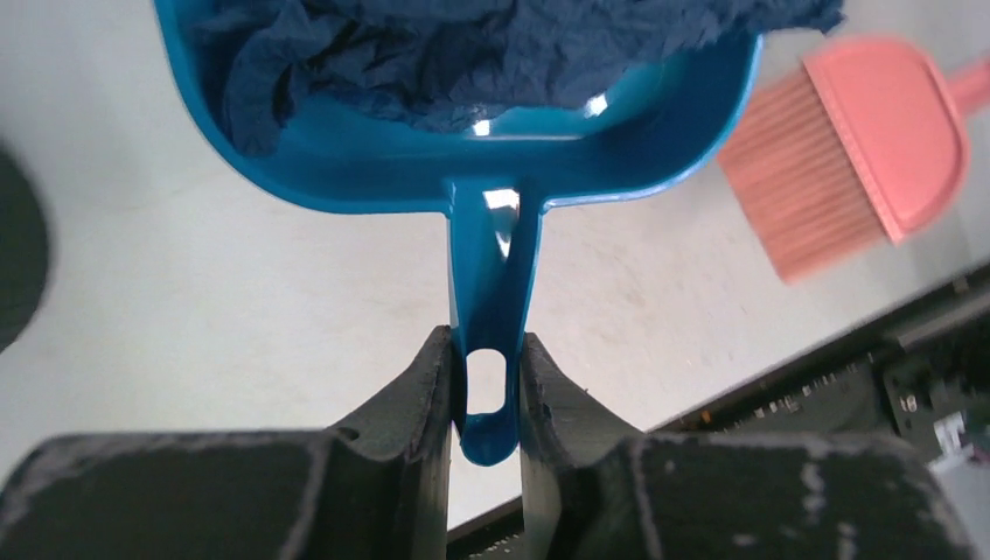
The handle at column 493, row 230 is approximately 1.8 centimetres in width.
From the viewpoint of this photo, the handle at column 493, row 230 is 11.6 centimetres away.
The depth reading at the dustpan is 12.3 centimetres.
